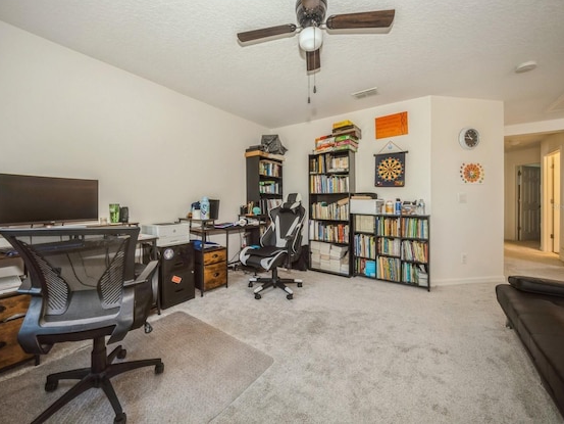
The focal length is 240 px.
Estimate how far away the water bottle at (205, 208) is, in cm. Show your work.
Opposite edges: (205, 196), (205, 219)
Actual span ~ 29.7 cm
Apparent span = 219 - 196 = 23 px
Distance from the camera = focal length * actual span / apparent span = 240 * 29.7 / 23 = 309.9 cm
